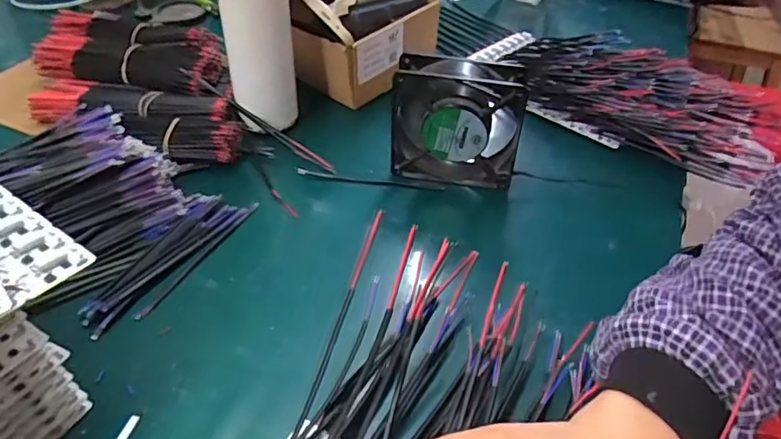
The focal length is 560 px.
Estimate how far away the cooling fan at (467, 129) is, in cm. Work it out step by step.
Endpoints: (391, 121), (523, 121)
Physical size ≈ 12.7 cm
Size in pixels = 523 − 391 = 132 px
Distance = focal length × physical size ÷ size in pixels = 560 × 12.7 ÷ 132 = 53.9 cm
